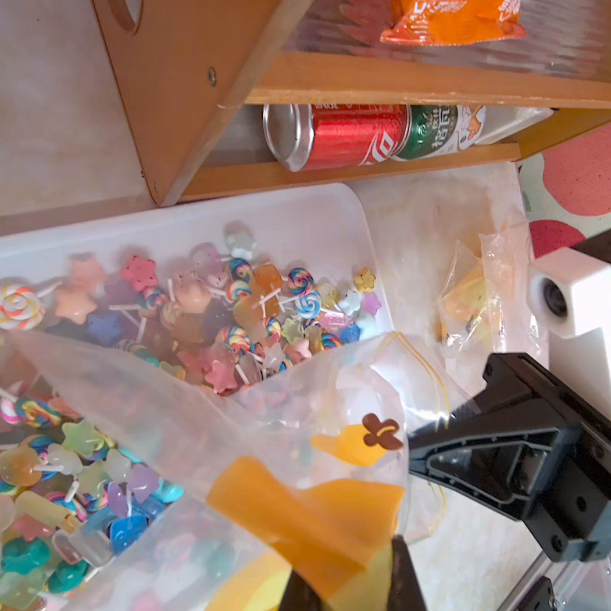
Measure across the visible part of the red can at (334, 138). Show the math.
Actual size ≈ 12.2 cm
Endpoints: (266, 138), (406, 138)
Size in the image = 406 − 266 = 140 px
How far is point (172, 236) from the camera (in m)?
0.293
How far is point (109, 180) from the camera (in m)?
0.278
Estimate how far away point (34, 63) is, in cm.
25.5
